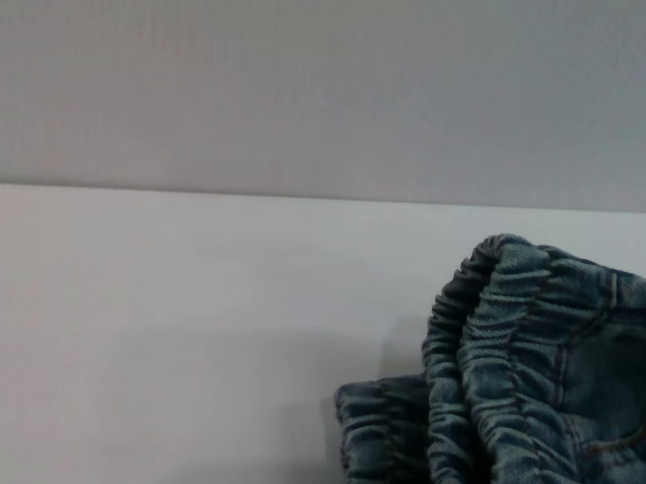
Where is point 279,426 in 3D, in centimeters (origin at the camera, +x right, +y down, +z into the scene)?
(-1.4, 7.0, 23.7)

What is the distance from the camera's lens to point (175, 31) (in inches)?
10.77

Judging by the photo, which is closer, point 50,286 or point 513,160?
point 50,286

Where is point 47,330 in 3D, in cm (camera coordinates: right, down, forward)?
(-11.0, 3.5, 25.4)

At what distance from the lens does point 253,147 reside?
0.320 meters

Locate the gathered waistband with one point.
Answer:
(505, 374)

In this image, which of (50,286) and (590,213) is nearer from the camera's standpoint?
(50,286)

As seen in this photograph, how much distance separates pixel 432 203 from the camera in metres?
0.356

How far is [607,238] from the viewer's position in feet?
1.135

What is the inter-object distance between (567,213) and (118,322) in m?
0.253

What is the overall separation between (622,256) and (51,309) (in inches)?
11.31

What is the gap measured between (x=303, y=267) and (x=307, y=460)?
0.318 ft

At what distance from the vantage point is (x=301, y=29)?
278mm

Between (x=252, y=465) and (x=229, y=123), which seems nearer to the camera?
(x=252, y=465)

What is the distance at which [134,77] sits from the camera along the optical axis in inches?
11.28

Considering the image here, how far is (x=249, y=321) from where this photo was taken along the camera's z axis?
0.270m

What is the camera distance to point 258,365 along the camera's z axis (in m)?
0.255

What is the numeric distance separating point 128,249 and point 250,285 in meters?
0.061
